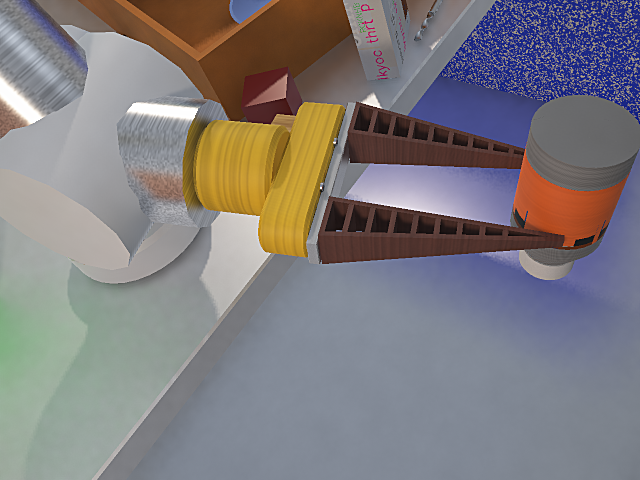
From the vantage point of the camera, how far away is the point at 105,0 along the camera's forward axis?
26.48 inches

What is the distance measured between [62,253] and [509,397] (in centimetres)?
83.7

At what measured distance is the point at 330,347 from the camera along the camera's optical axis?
3.933 ft

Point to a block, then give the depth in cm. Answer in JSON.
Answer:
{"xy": [270, 96], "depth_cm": 53.5}

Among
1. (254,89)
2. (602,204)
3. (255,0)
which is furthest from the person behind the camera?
(255,0)

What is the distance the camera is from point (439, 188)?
133.9cm

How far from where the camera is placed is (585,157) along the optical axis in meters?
0.282

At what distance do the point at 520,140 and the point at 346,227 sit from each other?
1.125 m

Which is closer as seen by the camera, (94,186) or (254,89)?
(94,186)

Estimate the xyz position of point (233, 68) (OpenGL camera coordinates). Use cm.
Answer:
(-7.4, 14.7, -55.7)

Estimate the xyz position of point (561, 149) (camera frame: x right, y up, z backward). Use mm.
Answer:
(107, 40, -286)

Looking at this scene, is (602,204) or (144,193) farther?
(144,193)

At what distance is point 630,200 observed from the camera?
3.915 ft

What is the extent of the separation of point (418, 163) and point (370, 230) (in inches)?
2.73

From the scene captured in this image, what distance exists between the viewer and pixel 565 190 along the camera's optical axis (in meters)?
0.293

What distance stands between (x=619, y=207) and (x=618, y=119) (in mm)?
989

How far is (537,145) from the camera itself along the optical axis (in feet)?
0.952

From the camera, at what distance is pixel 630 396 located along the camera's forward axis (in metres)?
0.997
